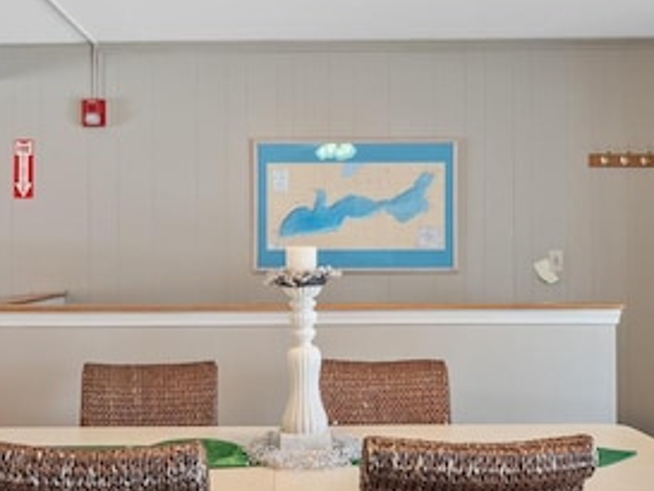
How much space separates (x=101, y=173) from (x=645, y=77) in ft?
9.28

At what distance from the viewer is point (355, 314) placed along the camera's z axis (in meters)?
3.98

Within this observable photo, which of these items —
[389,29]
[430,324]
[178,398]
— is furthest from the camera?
[389,29]

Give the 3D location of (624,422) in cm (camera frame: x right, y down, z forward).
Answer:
(150, 89, 507)

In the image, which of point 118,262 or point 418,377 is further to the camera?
point 118,262

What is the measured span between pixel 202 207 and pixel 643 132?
7.50ft

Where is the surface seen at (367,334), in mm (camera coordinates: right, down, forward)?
(162, 354, 4001)

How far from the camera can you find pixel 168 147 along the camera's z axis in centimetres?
519

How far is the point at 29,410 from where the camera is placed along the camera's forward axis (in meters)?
3.93

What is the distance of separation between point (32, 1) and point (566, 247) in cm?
283

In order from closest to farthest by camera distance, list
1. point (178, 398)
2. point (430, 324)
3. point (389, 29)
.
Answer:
1. point (178, 398)
2. point (430, 324)
3. point (389, 29)

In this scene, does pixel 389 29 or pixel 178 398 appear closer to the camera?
pixel 178 398

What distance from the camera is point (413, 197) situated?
5.14m

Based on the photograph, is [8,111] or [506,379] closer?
[506,379]

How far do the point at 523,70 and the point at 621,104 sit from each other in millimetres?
528

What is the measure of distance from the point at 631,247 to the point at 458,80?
48.4 inches

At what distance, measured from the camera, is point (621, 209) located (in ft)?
16.9

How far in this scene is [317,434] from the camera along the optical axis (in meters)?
2.50

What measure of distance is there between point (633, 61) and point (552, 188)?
0.77 m

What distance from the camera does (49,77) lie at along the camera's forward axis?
17.1 ft

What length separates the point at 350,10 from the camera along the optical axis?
4518 millimetres

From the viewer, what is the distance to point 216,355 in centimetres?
398

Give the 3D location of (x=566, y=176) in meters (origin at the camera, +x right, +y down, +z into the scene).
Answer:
(1.22, -0.35, 5.16)
